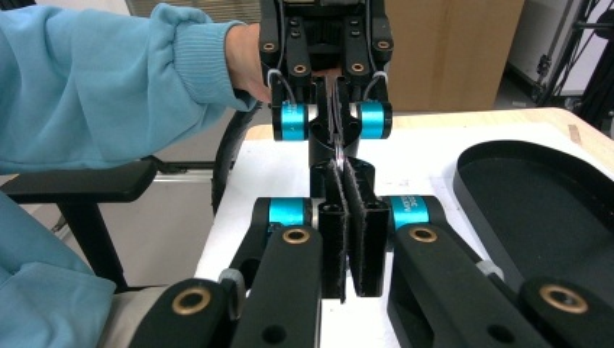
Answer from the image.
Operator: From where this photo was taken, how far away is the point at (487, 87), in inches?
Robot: 71.3 inches.
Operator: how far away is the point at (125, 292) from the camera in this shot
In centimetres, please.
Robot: Approximately 53.2 centimetres.
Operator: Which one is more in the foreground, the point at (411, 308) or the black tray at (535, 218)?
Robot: The point at (411, 308) is closer.
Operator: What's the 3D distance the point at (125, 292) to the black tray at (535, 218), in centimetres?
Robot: Straight line: 61.2 centimetres.
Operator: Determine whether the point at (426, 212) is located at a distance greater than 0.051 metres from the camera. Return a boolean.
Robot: true
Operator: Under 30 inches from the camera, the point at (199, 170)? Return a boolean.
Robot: false
